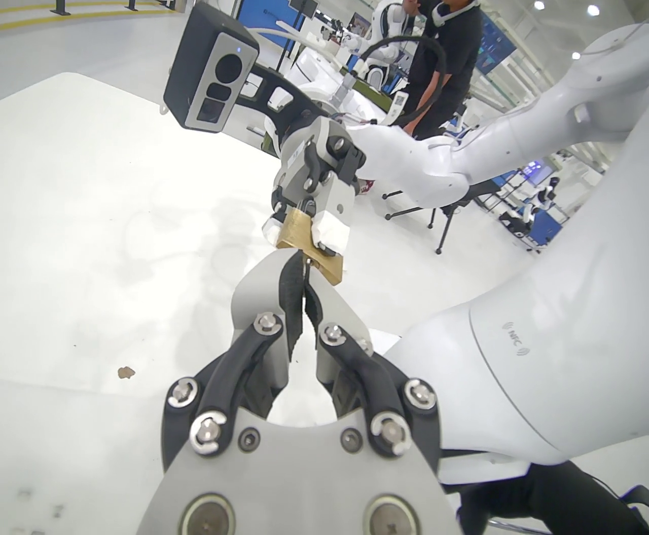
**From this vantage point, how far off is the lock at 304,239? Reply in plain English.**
14.0 centimeters, roughly.

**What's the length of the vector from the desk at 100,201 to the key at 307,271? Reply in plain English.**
Best guess: 35.2 centimeters.

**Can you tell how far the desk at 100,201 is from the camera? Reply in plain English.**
About 31.6 centimeters.

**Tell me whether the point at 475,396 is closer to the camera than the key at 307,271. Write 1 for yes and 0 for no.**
0

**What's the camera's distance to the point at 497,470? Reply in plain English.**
I'd estimate 27.8 centimeters.

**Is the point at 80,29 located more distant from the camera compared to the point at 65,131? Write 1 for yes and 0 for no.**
1

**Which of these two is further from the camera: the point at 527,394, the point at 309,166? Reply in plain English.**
The point at 527,394, I'd say.

